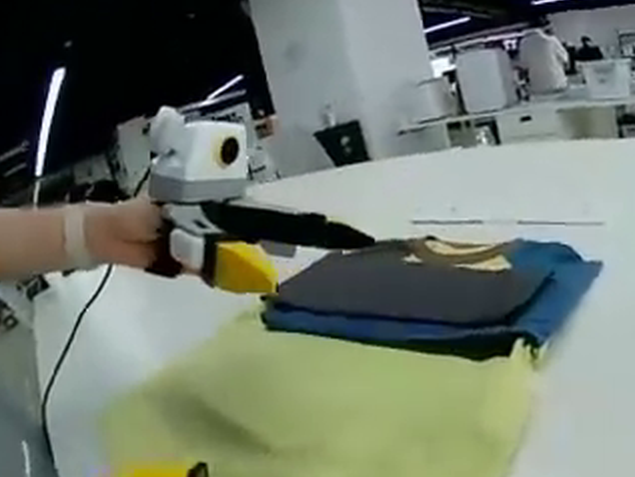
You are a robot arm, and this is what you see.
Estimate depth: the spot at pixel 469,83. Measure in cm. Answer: 238.8 centimetres
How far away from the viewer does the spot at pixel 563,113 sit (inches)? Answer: 80.9 inches
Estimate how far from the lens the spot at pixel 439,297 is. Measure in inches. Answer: 14.2 inches
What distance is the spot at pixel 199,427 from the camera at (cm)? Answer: 30.4 centimetres
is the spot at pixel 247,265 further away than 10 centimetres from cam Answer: yes
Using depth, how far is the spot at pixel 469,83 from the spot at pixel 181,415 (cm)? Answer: 256.5 centimetres
